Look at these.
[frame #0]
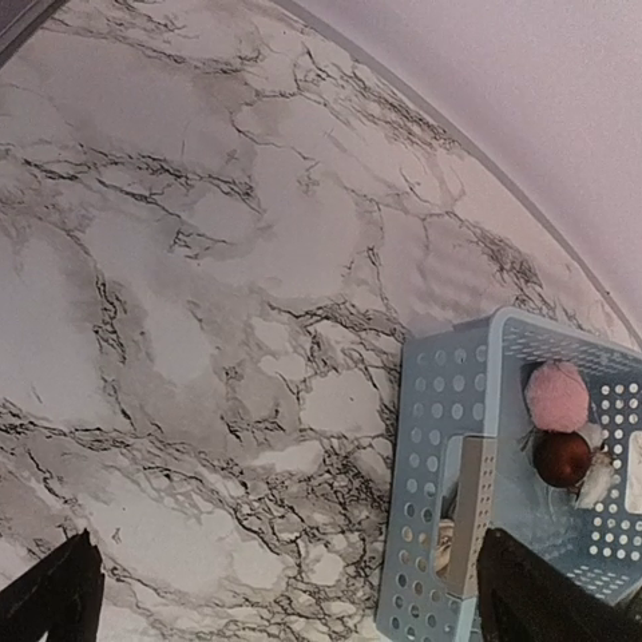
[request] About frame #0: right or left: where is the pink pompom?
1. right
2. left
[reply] 1.
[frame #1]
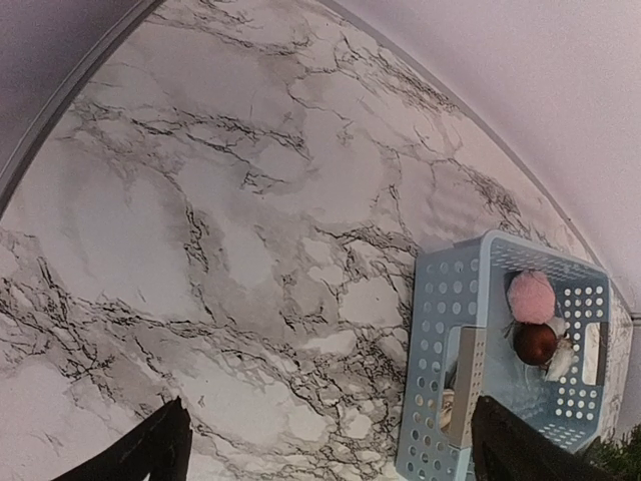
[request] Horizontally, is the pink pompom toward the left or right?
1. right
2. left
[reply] 1.
